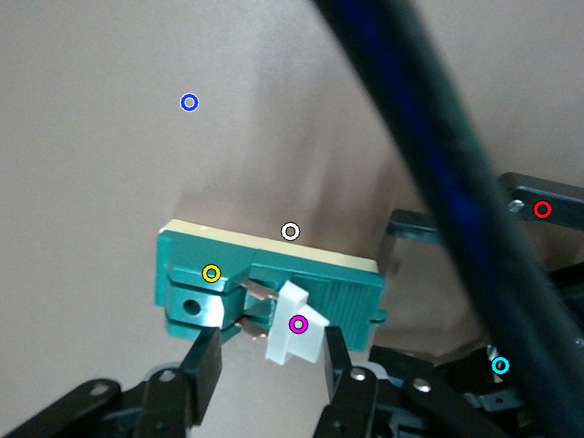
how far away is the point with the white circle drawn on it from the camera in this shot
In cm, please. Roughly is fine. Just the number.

20

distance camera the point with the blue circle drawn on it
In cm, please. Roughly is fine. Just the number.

18

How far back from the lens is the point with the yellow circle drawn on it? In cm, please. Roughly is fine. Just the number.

16

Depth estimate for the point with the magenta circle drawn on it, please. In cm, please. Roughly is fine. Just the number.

16

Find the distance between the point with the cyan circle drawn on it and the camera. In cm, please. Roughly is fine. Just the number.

19

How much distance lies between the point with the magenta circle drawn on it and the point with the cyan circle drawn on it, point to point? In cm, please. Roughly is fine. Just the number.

12

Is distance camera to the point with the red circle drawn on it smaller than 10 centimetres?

no

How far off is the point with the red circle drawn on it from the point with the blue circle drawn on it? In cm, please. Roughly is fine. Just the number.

17

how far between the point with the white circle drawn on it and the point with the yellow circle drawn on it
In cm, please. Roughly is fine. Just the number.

5

